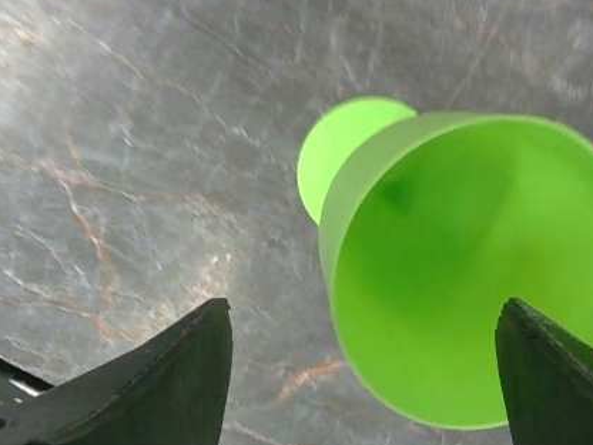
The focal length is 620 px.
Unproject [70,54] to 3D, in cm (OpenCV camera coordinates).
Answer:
(-9.9, -7.4, 28.8)

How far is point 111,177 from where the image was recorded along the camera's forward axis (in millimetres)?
303

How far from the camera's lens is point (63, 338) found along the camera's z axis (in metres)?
0.321

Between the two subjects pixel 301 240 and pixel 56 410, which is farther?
pixel 301 240

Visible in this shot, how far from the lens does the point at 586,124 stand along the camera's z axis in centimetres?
31.1

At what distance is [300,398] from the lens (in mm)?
338

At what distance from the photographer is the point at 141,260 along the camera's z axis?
1.029 ft

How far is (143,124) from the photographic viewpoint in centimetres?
29.7

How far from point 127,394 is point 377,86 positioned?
9.30 inches

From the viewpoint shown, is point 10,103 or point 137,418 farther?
point 10,103

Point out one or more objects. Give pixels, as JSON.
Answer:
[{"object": "green wine glass", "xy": [482, 267]}]

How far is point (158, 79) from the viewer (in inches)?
11.54

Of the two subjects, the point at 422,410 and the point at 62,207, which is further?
the point at 62,207

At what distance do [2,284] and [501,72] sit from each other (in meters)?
0.265

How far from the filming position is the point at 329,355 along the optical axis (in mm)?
335

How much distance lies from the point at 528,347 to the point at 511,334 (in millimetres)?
14

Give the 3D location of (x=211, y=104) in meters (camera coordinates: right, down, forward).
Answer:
(-0.038, -0.055, 0.297)

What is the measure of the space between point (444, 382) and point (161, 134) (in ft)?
0.607
